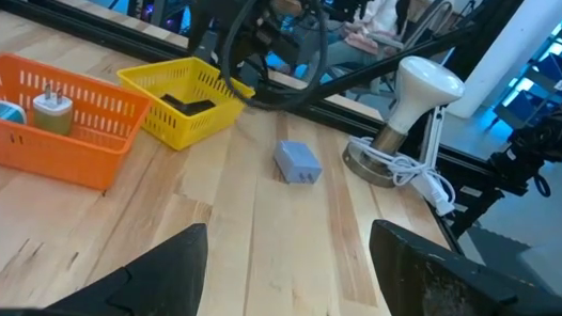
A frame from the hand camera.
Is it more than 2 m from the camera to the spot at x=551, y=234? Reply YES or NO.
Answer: YES
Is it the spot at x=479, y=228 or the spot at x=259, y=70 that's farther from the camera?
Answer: Probably the spot at x=479, y=228.
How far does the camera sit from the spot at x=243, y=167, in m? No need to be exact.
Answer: Somewhere near 0.4 m.
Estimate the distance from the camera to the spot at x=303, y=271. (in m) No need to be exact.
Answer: 0.3 m.
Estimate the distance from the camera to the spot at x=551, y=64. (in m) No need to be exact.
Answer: The camera is 3.9 m from the spot at x=551, y=64.
